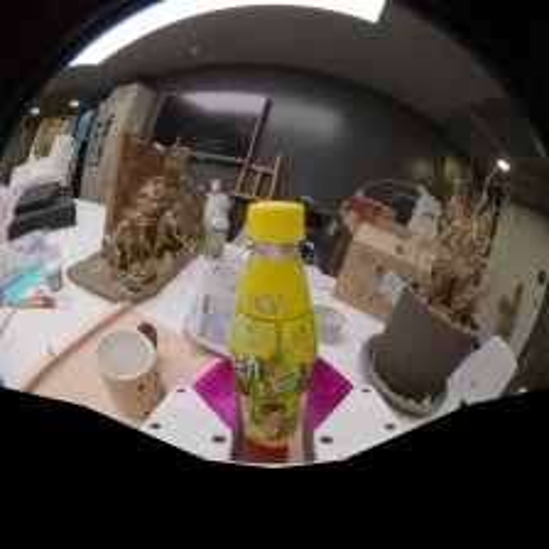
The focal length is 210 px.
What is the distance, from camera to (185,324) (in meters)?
0.37

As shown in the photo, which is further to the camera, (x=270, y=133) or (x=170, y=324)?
(x=270, y=133)

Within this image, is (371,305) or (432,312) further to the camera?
(371,305)

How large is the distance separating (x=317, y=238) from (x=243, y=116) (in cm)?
163.8

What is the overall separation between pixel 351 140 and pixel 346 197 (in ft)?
2.28

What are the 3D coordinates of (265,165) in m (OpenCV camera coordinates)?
(-0.101, -1.218, 2.195)

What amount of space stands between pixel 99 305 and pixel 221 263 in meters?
0.42

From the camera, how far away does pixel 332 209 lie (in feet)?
7.48

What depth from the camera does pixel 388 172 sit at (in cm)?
204.5

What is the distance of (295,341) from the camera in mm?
108

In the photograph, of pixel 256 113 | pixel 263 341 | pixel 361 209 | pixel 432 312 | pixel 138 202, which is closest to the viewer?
pixel 263 341

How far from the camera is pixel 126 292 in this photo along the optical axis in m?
0.38

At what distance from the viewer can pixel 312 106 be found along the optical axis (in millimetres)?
1883

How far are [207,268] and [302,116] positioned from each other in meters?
2.25

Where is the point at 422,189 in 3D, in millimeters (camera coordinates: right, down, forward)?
(338, -192, 374)

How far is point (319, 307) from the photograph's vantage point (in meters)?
0.52

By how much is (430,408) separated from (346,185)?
2.34m

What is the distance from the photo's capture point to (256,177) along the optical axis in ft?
7.42

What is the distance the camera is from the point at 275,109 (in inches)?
76.37

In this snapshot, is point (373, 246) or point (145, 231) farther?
point (373, 246)

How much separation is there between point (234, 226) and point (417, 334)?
2390 millimetres

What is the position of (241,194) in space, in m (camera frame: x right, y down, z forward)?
(-0.370, -0.874, 2.245)

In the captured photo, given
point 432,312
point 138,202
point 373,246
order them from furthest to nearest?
point 373,246 → point 138,202 → point 432,312
